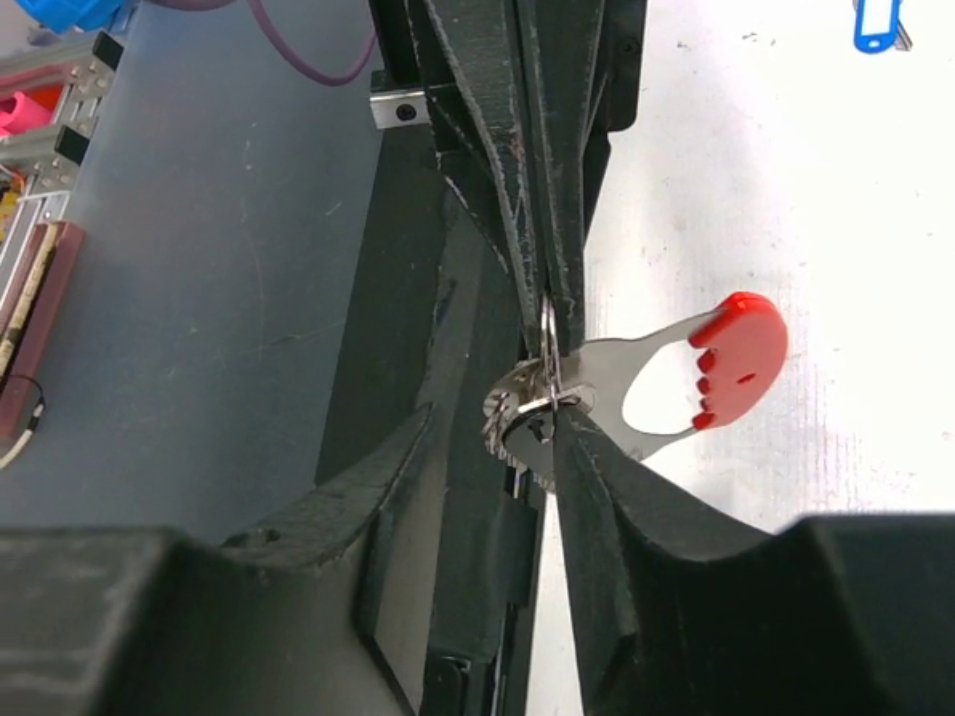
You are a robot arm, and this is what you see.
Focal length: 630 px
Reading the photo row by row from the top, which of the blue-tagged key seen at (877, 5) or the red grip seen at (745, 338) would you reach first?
the blue-tagged key

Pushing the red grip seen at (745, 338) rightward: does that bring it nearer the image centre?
no

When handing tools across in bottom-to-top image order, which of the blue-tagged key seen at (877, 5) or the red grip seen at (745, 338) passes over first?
the red grip

